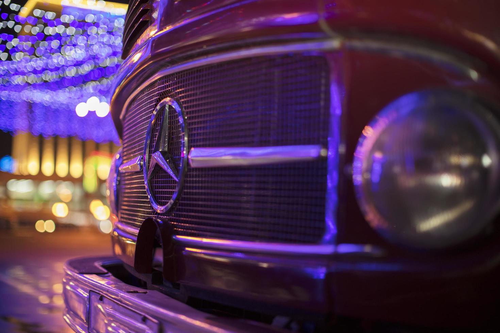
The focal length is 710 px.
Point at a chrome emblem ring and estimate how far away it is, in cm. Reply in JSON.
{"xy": [165, 153], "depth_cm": 157.7}
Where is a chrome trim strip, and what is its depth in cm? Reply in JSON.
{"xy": [268, 246], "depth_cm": 130.7}
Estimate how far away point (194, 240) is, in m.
1.451
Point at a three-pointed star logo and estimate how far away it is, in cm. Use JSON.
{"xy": [162, 151], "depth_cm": 158.7}
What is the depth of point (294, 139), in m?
1.307
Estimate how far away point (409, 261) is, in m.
1.191
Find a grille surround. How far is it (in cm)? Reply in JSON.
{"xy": [218, 128], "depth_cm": 143.9}
